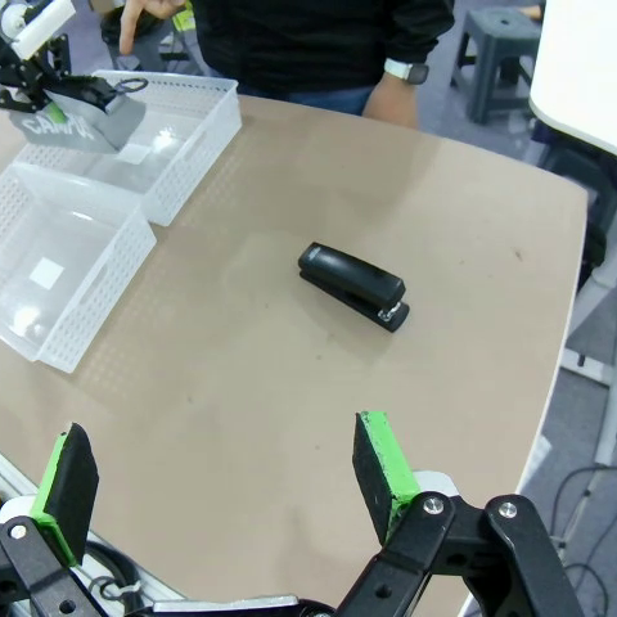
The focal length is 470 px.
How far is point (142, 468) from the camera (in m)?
0.440
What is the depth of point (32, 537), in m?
0.089
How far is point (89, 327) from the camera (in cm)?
49.8
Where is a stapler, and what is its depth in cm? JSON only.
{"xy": [354, 286], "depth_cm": 42.8}
